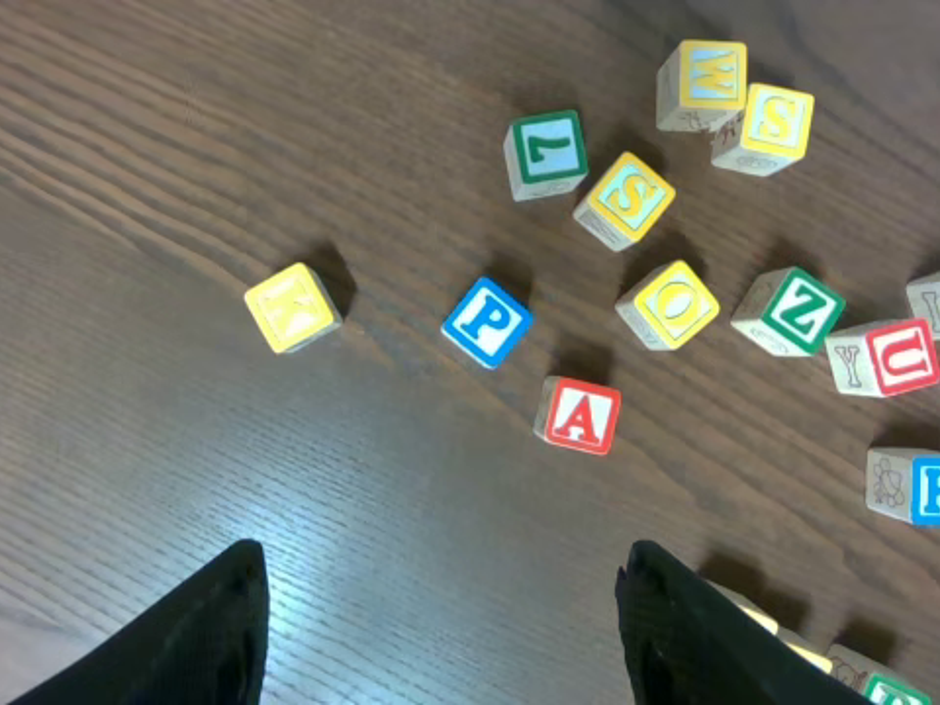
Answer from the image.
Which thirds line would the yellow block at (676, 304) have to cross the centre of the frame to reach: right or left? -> left
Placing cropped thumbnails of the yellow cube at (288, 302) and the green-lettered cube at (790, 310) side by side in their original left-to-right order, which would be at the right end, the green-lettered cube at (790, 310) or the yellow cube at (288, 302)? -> the green-lettered cube
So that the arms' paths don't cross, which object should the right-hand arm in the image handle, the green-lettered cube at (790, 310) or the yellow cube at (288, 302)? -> the green-lettered cube
